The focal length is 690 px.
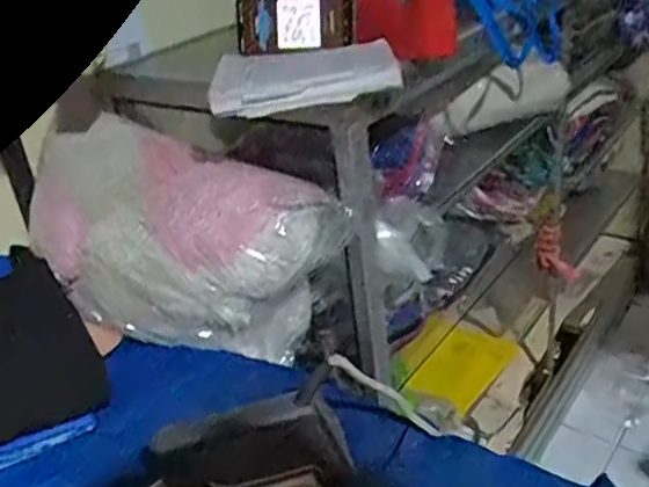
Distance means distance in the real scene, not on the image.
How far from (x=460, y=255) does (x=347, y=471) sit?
835 millimetres

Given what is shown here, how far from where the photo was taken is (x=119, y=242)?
0.81 metres

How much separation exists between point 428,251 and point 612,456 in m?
1.01

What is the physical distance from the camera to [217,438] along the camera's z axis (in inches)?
25.82

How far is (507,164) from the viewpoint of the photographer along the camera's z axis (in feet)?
5.02

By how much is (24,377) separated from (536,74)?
1031 mm

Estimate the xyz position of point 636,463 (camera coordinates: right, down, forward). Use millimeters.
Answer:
(736, 518, 1628)

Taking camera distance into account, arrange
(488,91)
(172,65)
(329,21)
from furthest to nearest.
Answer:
(488,91), (172,65), (329,21)

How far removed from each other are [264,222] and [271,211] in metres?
0.01

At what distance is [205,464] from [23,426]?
0.733 ft

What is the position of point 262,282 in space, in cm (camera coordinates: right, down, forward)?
(-6.8, 4.3, 75.8)

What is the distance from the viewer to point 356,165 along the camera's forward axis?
0.79 meters

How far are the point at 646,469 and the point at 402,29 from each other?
127.6 centimetres

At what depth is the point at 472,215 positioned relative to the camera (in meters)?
1.50

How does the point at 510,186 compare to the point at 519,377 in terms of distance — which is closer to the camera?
the point at 510,186

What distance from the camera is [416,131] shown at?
1185 millimetres

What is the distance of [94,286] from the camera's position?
82.8 cm

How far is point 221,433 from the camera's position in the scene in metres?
0.66

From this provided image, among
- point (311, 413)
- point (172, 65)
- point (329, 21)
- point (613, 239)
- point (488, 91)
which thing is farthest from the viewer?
point (613, 239)

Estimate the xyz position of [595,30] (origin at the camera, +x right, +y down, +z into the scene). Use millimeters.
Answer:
(923, -725, 2355)

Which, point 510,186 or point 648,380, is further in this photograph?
point 648,380

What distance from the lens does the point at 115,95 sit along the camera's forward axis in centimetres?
102.0

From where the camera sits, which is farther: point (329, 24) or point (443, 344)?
point (443, 344)
